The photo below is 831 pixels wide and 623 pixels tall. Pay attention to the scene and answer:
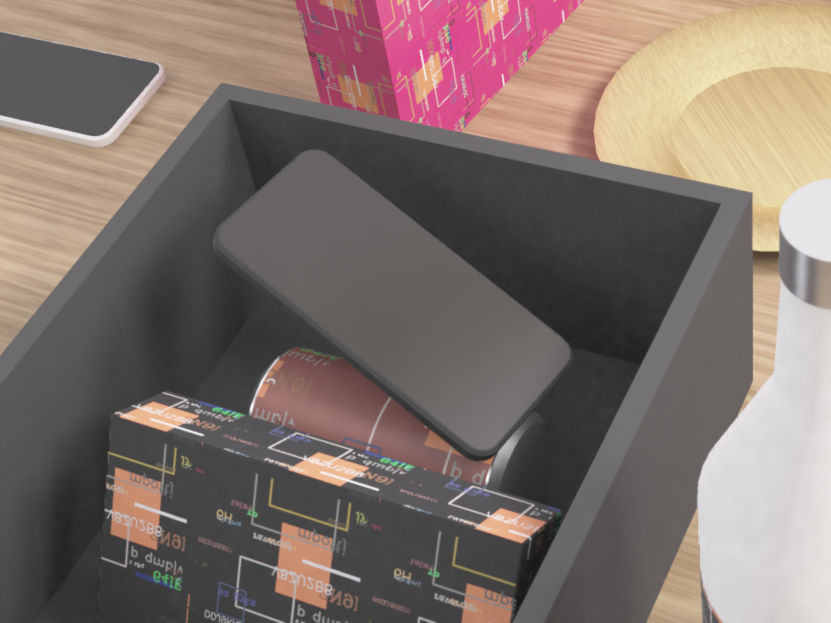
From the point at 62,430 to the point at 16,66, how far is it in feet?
1.20

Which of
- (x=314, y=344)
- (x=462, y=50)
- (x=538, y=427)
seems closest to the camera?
(x=538, y=427)

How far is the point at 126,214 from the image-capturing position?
28.36 inches

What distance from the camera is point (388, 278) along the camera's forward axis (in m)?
0.68

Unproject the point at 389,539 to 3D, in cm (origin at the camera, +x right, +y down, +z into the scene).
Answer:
(-1.0, 8.6, 61.4)

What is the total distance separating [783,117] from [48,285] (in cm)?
40.3

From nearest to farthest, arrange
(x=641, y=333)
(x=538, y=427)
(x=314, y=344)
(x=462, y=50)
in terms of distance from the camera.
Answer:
(x=538, y=427) < (x=641, y=333) < (x=314, y=344) < (x=462, y=50)

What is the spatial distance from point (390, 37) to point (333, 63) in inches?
1.87

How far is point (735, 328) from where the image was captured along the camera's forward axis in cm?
70.0

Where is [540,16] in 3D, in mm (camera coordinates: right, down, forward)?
(72, -169, 935)

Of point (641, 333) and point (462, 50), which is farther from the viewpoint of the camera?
point (462, 50)

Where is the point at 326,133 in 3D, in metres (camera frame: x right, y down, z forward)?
(-0.041, -0.082, 0.751)

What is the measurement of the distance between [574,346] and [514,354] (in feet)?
0.36

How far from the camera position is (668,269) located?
0.71 metres

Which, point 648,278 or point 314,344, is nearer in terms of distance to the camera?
point 648,278

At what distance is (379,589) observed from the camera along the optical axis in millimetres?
621

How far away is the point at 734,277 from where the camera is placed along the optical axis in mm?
676

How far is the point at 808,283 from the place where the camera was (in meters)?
0.40

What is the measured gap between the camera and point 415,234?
0.70 meters

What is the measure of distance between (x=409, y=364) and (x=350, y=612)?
10.4cm

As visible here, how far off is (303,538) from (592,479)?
0.12 m

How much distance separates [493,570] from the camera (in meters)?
0.60
